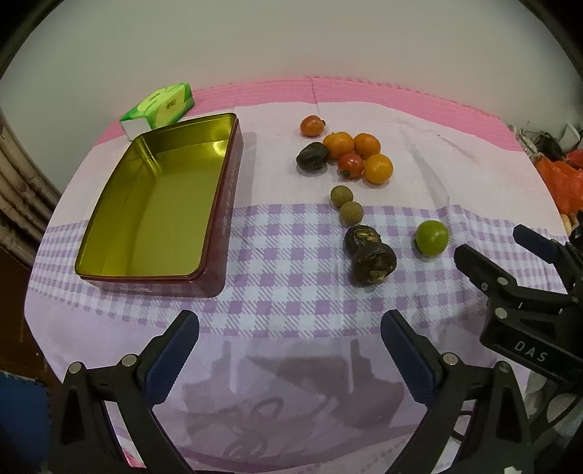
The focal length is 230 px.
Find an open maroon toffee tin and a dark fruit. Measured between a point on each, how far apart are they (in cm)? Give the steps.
Open maroon toffee tin: pixel (109, 204), depth ≈ 22.5 cm
Dark fruit: pixel (310, 157), depth ≈ 24.2 cm
Offset across the image ≈ 26.7 cm
Depth offset = 24.2 − 22.5 = 1.7 cm
Distance = √(offset across the image² + depth offset²) = √(26.7² + 1.7²) = 26.8 cm
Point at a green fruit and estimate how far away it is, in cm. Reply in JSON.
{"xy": [432, 237], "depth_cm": 18.8}
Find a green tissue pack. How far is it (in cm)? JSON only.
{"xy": [160, 106], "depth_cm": 30.1}
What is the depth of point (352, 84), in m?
0.397
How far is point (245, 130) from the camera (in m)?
0.317
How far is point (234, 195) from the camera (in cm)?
25.0
